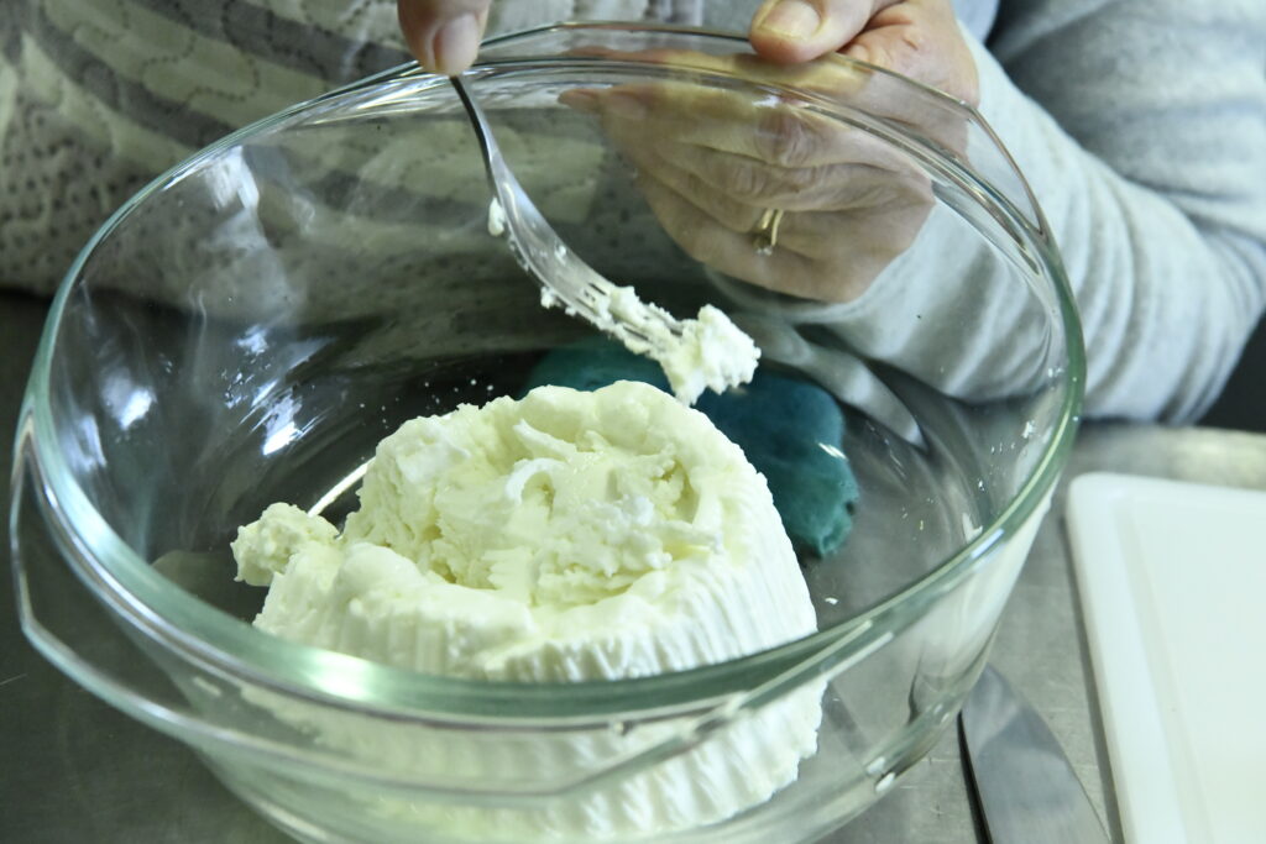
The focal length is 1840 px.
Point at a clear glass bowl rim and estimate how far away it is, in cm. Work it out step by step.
Pixel: (491, 698)
Edge pixels: (66, 546), (1046, 493)
Span in pixels = √((1046 - 66)² + (546 - 493)²) = 981 px
Physical span ≈ 18.8 cm
Depth = focal length × physical span / span in pixels = 1840 × 18.8 / 981 = 35.3 cm
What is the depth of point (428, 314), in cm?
50.7
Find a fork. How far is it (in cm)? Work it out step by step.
Pixel: (561, 258)
Edge pixels: (450, 78), (652, 355)
Span in pixels = √((652 - 450)² + (355 - 78)²) = 343 px
Physical span ≈ 9.0 cm
Depth = focal length × physical span / span in pixels = 1840 × 9.0 / 343 = 48.3 cm
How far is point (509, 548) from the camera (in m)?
0.409
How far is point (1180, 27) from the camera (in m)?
0.660
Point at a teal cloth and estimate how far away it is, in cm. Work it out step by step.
Pixel: (754, 425)
Edge pixels: (560, 347), (856, 491)
Span in pixels = √((856 - 560)² + (491 - 347)²) = 329 px
Physical span ≈ 8.7 cm
Depth = focal length × physical span / span in pixels = 1840 × 8.7 / 329 = 48.7 cm
